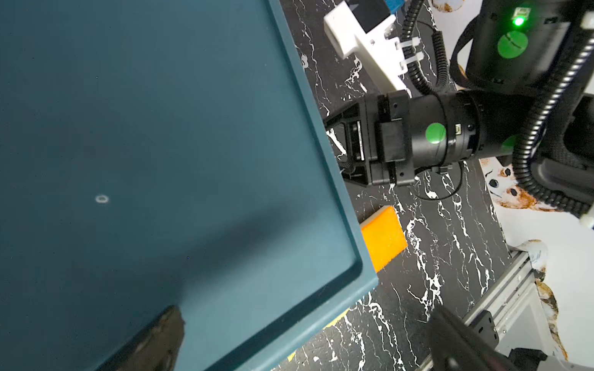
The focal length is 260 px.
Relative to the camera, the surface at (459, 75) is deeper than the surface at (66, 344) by ninety-five millimetres.
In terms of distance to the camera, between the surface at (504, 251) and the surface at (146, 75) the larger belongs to the surface at (504, 251).
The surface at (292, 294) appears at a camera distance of one hundred twenty-four millimetres.
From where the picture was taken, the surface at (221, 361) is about one hundred eight millimetres away.
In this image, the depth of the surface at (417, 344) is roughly four hundred forty-six millimetres.
